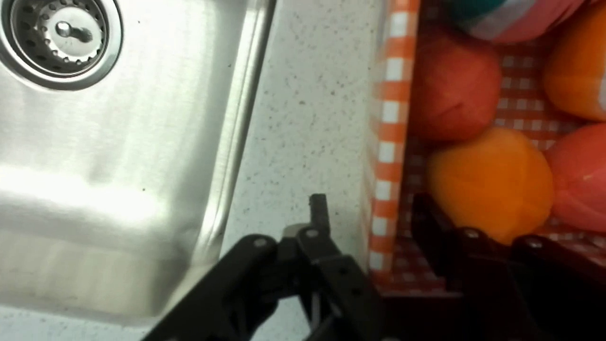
Query: Is the orange toy at (497,184) out past 0.08 meters from the camera? (yes/no)
Result: yes
Query: What depth would a depth sensor at the camera report for the point at (213,157)?
Result: 0.327 meters
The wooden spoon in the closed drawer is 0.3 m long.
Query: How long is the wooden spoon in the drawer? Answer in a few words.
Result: 0.3 m
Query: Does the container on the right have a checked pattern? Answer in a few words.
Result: Yes, it does.
Query: How far back from the lens is the point at (123,281)?
Result: 0.280 meters
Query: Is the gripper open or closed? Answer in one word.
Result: Open
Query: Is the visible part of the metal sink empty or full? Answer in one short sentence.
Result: The visible part of the sink is empty.
Query: Does the point at (34,147) lie farther from the camera than the point at (507,155)? (yes/no)
Result: yes
